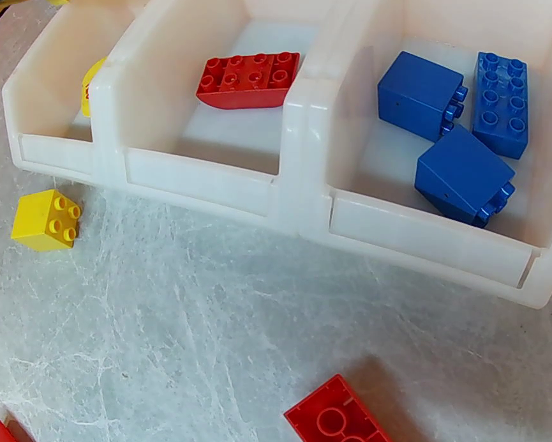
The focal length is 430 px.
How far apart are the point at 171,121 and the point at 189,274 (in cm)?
9.8

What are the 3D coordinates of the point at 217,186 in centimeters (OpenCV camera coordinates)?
(-2.9, -1.7, 21.0)

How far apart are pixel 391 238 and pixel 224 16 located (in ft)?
0.67

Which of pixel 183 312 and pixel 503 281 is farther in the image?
pixel 183 312

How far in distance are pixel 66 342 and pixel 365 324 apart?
19.1 cm

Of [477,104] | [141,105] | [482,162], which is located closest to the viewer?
[482,162]

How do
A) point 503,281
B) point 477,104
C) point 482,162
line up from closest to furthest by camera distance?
point 503,281 < point 482,162 < point 477,104

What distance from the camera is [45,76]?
0.28 meters

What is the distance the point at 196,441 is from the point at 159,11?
246 millimetres

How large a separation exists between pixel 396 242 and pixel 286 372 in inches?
3.39

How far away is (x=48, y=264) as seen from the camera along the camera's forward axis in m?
0.28

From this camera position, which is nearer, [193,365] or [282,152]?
[282,152]

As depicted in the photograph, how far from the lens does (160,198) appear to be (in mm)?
228

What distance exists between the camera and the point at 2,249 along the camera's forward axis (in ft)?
0.98

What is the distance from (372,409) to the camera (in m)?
0.19

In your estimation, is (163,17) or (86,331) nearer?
(163,17)

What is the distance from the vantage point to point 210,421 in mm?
207

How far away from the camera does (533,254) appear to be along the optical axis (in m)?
0.15

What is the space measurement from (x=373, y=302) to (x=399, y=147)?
8.9 centimetres

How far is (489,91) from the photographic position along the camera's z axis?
211mm

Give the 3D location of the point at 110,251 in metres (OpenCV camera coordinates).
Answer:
(-0.108, 0.018, 0.264)

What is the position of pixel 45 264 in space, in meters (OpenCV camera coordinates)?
(-0.169, 0.027, 0.277)

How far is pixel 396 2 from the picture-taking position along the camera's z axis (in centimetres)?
21.8
